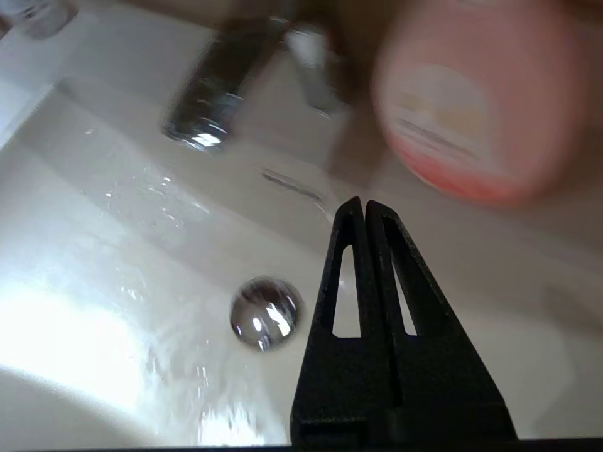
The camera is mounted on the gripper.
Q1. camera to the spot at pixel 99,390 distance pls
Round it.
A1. Around 41 cm

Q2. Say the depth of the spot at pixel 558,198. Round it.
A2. Around 25 cm

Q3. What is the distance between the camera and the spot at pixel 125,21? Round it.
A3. Around 47 cm

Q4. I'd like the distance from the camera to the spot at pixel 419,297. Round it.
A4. Around 9 cm

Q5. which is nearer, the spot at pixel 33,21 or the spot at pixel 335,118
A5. The spot at pixel 335,118

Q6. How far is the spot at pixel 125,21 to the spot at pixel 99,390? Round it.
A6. Around 40 cm

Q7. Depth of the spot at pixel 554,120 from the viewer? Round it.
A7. Around 19 cm

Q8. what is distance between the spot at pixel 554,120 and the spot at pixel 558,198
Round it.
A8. Around 8 cm

